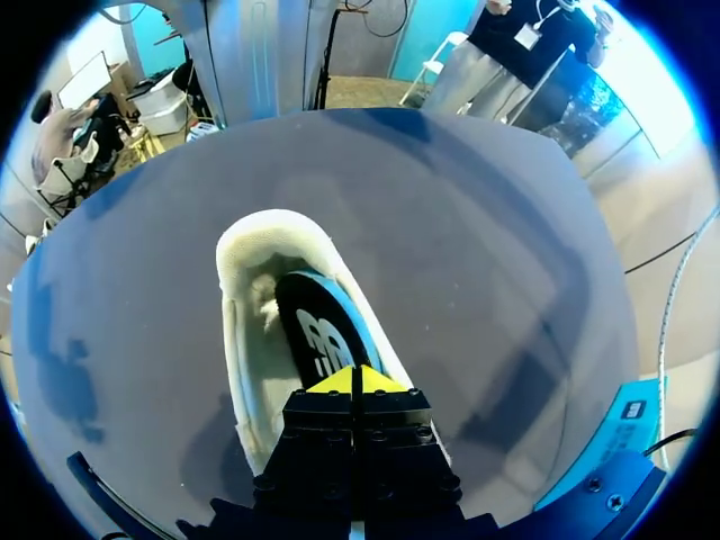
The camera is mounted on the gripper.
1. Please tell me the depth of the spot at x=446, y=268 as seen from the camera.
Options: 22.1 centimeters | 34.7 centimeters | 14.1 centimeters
22.1 centimeters
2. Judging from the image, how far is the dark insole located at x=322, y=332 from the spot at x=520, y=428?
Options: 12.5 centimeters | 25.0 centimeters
25.0 centimeters
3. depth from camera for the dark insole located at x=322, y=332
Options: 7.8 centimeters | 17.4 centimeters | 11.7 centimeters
11.7 centimeters
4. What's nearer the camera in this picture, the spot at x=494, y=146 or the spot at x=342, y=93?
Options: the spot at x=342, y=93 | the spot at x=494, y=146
the spot at x=494, y=146
